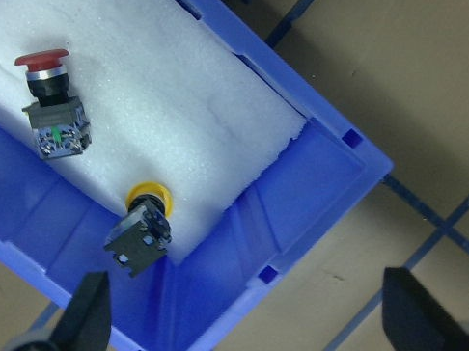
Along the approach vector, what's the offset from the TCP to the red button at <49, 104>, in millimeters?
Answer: 177 millimeters
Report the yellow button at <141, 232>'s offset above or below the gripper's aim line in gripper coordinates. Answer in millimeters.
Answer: down 32 millimeters
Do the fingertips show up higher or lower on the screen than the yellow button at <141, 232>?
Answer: lower
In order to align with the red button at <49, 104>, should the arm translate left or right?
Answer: left
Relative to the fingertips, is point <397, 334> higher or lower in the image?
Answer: lower
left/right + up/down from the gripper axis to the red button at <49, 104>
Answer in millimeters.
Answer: left 131 millimeters / up 50 millimeters
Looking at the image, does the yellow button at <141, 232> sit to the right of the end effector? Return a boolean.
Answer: false
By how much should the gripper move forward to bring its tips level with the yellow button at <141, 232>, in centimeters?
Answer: 13.4 centimeters
